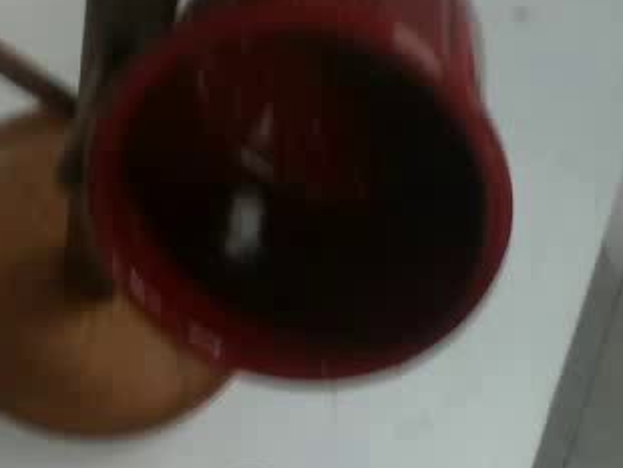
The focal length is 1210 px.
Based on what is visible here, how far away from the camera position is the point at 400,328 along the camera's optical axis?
0.317m

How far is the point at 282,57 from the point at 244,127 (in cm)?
2.7

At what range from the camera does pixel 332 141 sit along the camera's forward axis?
33.5 cm

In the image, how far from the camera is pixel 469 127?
26.2 cm

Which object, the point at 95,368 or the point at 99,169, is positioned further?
the point at 95,368

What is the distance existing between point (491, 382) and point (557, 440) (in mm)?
724

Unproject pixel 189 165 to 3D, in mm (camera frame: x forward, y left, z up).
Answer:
(327, 33, 18)

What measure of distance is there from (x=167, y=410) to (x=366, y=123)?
0.680ft

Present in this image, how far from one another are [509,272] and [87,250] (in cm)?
19.7

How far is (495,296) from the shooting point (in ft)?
1.811

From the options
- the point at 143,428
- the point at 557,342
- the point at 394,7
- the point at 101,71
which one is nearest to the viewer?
the point at 394,7

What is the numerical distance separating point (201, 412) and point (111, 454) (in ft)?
0.132

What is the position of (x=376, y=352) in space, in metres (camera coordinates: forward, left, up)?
(0.314, -0.017, -0.031)

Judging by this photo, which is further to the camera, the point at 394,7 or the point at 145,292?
the point at 145,292

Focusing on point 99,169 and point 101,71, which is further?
point 101,71

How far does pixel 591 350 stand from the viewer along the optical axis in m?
1.273

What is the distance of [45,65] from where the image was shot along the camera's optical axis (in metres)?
0.548

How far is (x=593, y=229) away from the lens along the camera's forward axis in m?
0.579

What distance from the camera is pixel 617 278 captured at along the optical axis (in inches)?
51.60

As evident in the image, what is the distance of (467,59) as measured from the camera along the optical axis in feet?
0.888

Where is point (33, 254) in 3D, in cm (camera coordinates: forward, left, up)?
(50.4, 11.5, -0.8)

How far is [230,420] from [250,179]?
0.184 metres

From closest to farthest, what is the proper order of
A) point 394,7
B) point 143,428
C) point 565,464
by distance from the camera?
point 394,7
point 143,428
point 565,464
